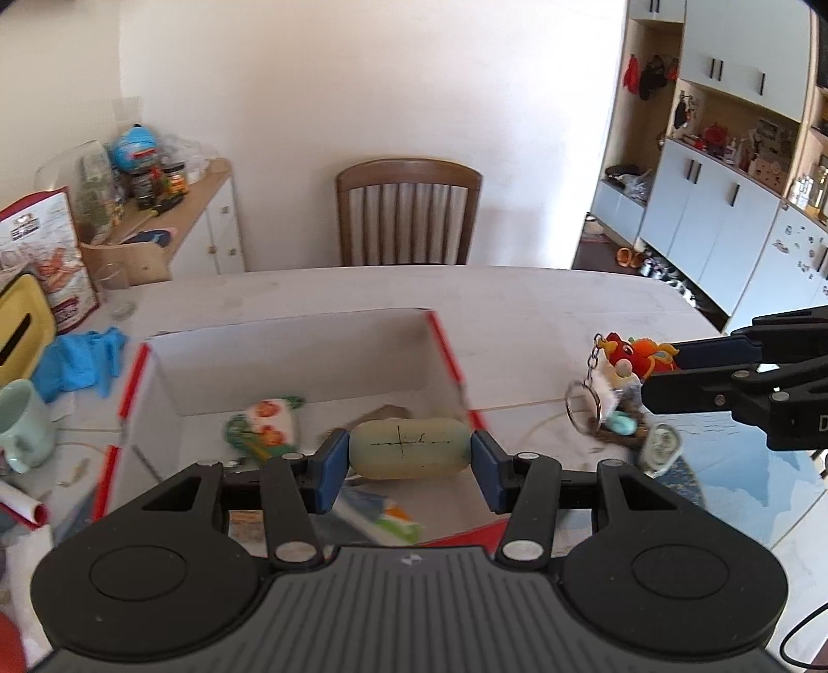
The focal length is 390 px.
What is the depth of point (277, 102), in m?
0.919
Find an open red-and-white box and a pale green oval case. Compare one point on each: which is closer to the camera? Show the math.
Open red-and-white box: at (290, 356), depth: about 35.8 cm
Pale green oval case: at (409, 448), depth: about 14.1 cm
Depths: 14.1 < 35.8
Answer: pale green oval case
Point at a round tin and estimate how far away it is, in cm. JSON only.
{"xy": [658, 444], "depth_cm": 36.7}
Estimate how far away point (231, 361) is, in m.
0.344
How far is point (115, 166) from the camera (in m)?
0.757
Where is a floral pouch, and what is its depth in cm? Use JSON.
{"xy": [264, 426], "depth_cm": 32.4}
